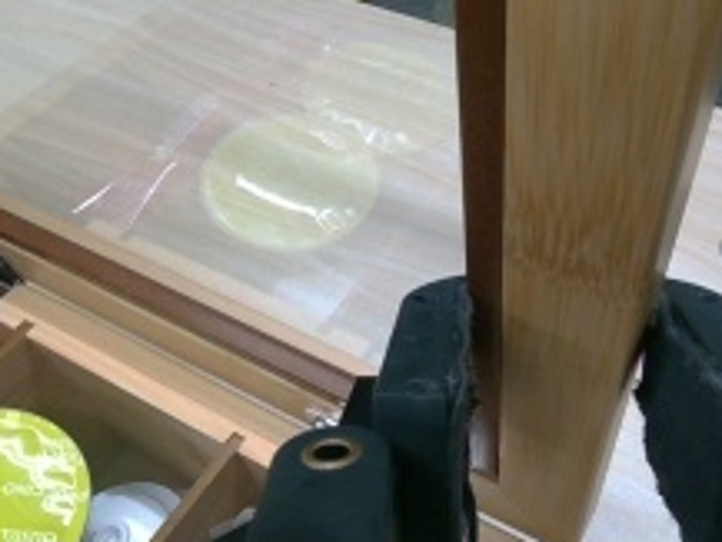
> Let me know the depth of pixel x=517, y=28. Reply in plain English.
I'd say 6.3 cm.
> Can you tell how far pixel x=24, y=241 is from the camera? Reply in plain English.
Close to 21.3 cm.
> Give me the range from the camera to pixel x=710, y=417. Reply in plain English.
Maybe 7.1 cm.
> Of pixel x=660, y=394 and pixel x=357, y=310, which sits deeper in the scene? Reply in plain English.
The farther one is pixel x=357, y=310.
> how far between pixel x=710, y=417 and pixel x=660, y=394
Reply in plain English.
1.6 cm
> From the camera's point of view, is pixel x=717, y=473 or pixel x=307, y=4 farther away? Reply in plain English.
Pixel x=307, y=4, it's more distant.
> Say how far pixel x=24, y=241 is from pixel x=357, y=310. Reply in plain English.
I get 11.7 cm.
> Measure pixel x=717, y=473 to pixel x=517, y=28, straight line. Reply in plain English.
Somewhere around 4.9 cm.
